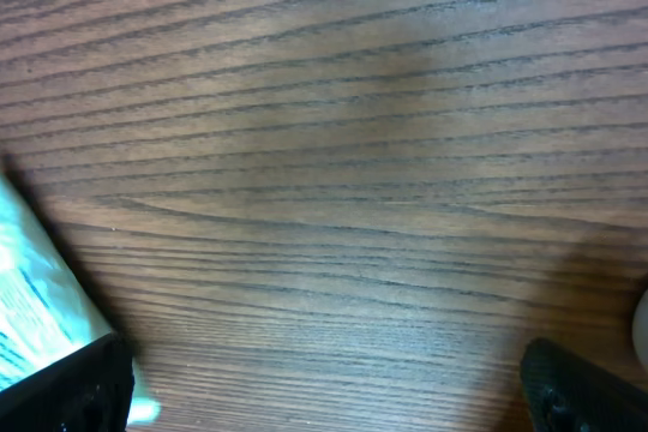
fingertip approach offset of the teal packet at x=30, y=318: 5.9 cm
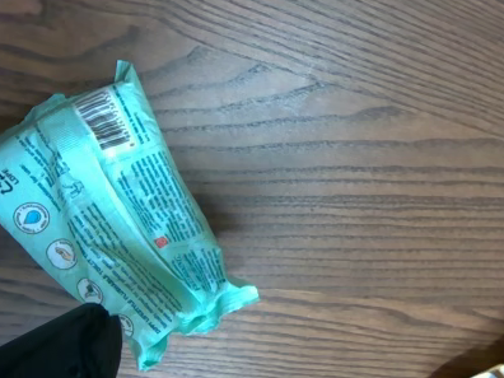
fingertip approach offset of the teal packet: 7.8 cm
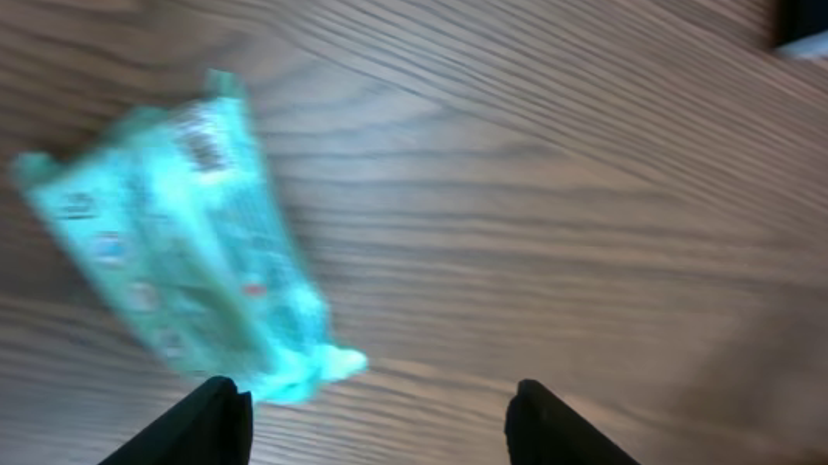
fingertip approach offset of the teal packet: 8.5 cm
